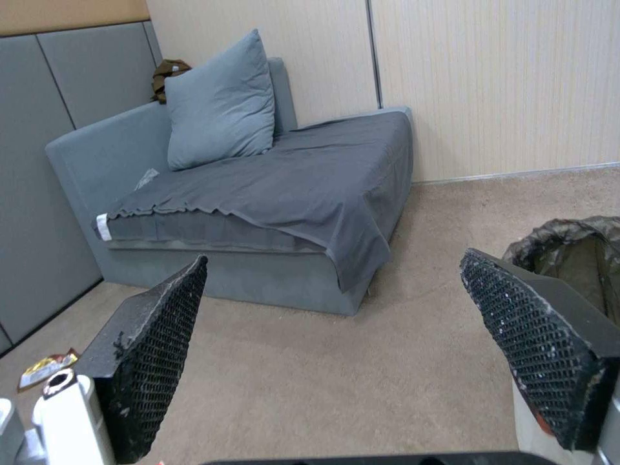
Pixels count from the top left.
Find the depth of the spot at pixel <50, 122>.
135 cm
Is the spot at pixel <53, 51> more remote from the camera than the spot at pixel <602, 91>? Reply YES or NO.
YES
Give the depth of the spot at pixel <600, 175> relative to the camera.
107 cm
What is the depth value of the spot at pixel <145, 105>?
163 cm
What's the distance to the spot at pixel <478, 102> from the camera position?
120 cm
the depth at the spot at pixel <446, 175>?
136 cm
